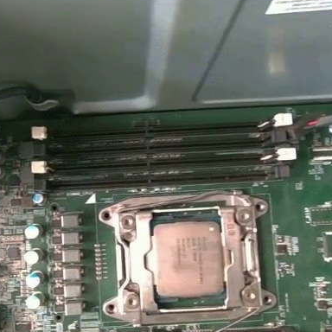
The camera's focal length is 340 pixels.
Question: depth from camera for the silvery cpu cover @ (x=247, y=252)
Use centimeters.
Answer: 20.6 cm

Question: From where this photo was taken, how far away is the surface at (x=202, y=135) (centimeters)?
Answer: 21.8 cm

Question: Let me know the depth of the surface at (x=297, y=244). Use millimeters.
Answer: 216 mm

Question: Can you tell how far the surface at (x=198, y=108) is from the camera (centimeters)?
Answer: 22.4 cm

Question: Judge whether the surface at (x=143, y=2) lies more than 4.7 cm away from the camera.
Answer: Yes

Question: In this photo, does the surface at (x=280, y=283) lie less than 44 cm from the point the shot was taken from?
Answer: Yes

